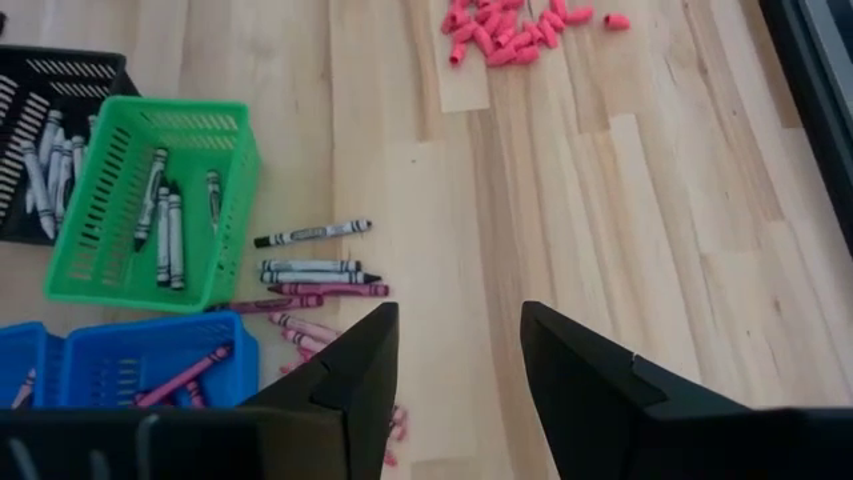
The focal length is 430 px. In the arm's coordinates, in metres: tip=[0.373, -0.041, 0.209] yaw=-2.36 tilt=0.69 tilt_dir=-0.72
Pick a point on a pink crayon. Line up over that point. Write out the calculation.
Pink crayon: at (283, 319)
Where the gripper would land: (452, 363)
Gap right in the image ≈ -0.125 m
Gap up in the image ≈ 0.031 m
Image right, in the arm's axes = (cos(yaw), sin(yaw)) = (cos(-2.36), sin(-2.36)) = (-0.710, -0.704)
Image up, in the arm's axes = (-sin(yaw), cos(yaw)) = (0.704, -0.710)
Move = gap right × image right + gap up × image up = -0.125 × (-0.710, -0.704) + 0.031 × (0.704, -0.710) = (0.111, 0.066) m
Target = tip + move = (0.373, -0.041) + (0.111, 0.066) = (0.484, 0.025) m
Distance to move = √(0.111² + 0.066²) = 0.129 m
Lined up to begin with (within 0.02 m)? 0.129 ≥ 0.02, so no
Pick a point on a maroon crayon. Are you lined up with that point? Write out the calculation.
Maroon crayon: at (285, 288)
Where the gripper would land: (452, 363)
Gap right in the image ≈ -0.125 m
Gap up in the image ≈ 0.053 m
Image right, in the arm's axes = (cos(yaw), sin(yaw)) = (cos(-2.36), sin(-2.36)) = (-0.710, -0.704)
Image up, in the arm's axes = (-sin(yaw), cos(yaw)) = (0.704, -0.710)
Move = gap right × image right + gap up × image up = -0.125 × (-0.710, -0.704) + 0.053 × (0.704, -0.710) = (0.126, 0.050) m
Target = tip + move = (0.373, -0.041) + (0.126, 0.050) = (0.499, 0.009) m
Distance to move = √(0.126² + 0.050²) = 0.136 m
Lined up (within 0.02 m)? 0.136 ≥ 0.02, so no
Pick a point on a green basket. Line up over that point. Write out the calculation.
Green basket: at (99, 274)
Where the gripper would land: (452, 363)
Gap right in the image ≈ -0.258 m
Gap up in the image ≈ 0.061 m
Image right, in the arm's axes = (cos(yaw), sin(yaw)) = (cos(-2.36), sin(-2.36)) = (-0.710, -0.704)
Image up, in the arm's axes = (-sin(yaw), cos(yaw)) = (0.704, -0.710)
Move = gap right × image right + gap up × image up = -0.258 × (-0.710, -0.704) + 0.061 × (0.704, -0.710) = (0.226, 0.138) m
Target = tip + move = (0.373, -0.041) + (0.226, 0.138) = (0.599, 0.097) m
Distance to move = √(0.226² + 0.138²) = 0.265 m
Lined up to begin with (within 0.02 m)? 0.265 ≥ 0.02, so no
